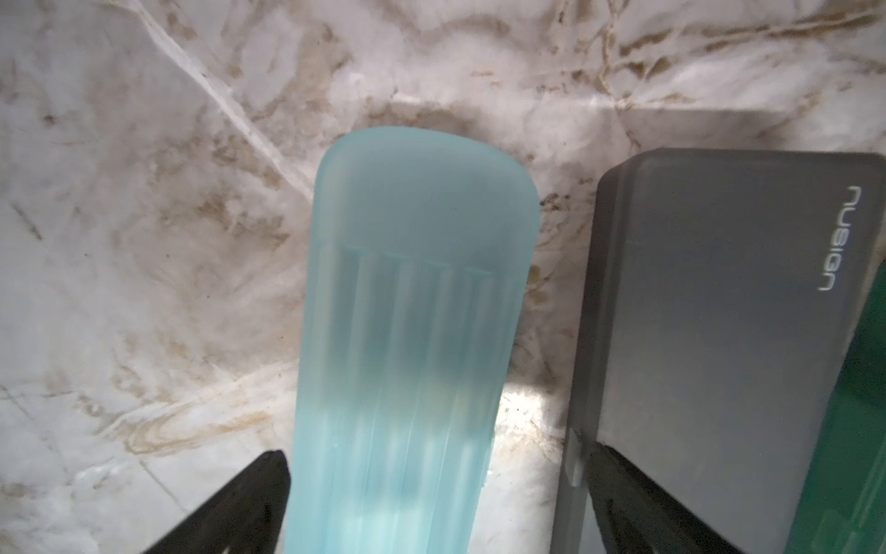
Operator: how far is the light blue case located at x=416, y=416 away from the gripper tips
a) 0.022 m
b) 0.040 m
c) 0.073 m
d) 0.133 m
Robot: a
